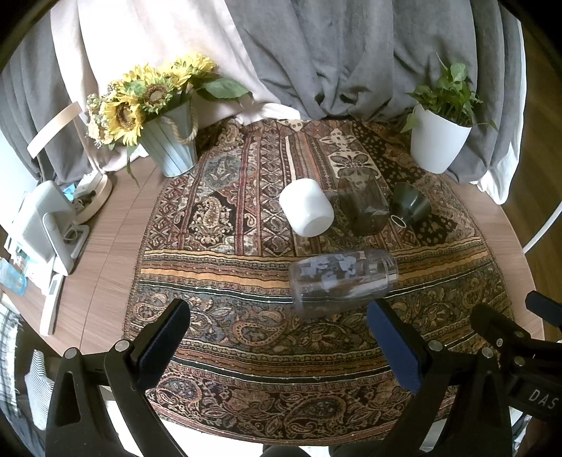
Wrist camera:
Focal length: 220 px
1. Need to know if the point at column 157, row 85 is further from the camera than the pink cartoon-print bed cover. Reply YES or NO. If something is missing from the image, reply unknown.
unknown
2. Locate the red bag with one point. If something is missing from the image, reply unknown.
unknown
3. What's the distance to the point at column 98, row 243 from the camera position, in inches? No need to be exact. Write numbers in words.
thirteen inches
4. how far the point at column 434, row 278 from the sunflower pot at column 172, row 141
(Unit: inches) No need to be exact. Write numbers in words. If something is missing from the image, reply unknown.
twenty-one inches
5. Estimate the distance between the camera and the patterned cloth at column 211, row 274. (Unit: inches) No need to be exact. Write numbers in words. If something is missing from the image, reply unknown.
eleven inches
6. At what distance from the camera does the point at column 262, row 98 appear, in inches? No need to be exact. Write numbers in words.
eighteen inches
